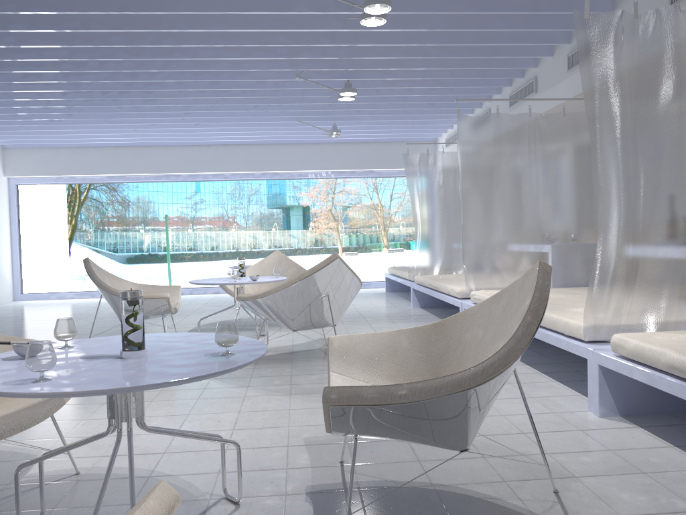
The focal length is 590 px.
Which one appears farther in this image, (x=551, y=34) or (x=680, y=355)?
(x=551, y=34)

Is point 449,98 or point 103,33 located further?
point 449,98

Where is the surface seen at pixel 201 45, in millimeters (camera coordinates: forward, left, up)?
(4825, 1145, 1722)

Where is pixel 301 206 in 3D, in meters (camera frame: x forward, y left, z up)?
(11.60, 0.80, 0.99)

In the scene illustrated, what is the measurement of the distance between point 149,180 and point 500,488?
349 inches

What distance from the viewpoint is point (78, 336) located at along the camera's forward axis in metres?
5.61

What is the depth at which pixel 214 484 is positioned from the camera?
2.09 meters

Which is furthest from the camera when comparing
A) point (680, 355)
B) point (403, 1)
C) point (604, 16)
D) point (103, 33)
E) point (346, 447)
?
point (103, 33)

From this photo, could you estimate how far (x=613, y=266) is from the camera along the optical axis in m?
2.74

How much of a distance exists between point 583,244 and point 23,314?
6717 mm

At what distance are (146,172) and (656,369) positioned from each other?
343 inches

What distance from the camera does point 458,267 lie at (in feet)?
23.7

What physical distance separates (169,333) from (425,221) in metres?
5.36

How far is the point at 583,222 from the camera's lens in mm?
5028

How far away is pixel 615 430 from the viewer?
2.54 metres

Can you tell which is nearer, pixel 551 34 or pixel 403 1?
pixel 403 1

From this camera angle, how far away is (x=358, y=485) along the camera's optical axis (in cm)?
205

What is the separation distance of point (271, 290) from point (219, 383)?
0.74 m

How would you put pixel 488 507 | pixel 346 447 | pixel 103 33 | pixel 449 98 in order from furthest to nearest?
pixel 449 98, pixel 103 33, pixel 346 447, pixel 488 507

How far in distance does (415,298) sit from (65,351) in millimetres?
5593

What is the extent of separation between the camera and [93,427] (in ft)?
9.14

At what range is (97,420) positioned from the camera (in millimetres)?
2891

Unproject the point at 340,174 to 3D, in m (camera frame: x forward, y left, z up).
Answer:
(10.01, 0.04, 1.39)
